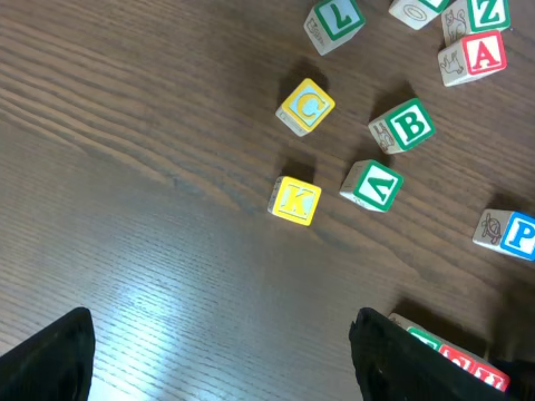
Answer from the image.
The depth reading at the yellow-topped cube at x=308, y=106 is 10.5 inches.
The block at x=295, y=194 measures 1.3 inches across.
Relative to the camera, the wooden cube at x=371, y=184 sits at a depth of 10.6 inches.
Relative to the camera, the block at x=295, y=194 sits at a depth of 10.6 inches.
